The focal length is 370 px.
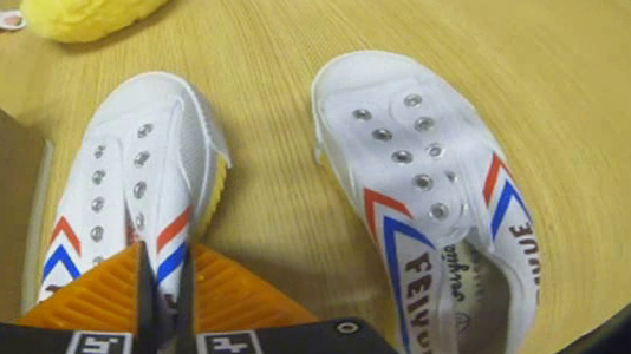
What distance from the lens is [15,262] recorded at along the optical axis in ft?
0.487

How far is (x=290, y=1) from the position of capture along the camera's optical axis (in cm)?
28.4

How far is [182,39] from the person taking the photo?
0.861 feet

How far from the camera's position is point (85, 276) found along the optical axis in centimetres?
9.6

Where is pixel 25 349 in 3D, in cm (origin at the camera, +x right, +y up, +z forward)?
(-5.6, -4.1, 5.4)

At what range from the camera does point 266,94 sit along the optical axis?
0.751 feet

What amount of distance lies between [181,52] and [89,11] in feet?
0.278

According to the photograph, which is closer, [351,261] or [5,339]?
[5,339]

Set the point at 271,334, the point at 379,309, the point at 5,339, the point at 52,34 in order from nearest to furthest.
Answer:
the point at 5,339 < the point at 271,334 < the point at 379,309 < the point at 52,34

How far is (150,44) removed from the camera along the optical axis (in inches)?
10.28

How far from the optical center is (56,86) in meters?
0.241

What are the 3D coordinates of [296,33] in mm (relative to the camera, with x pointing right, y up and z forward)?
(-8, 104, 262)

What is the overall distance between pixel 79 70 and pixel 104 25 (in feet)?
0.148

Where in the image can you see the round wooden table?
[583, 54]

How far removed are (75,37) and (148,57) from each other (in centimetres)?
7.4

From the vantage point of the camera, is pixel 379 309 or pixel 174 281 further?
pixel 379 309

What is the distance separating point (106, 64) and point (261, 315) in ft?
0.826

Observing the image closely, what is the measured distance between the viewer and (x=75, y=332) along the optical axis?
0.217ft
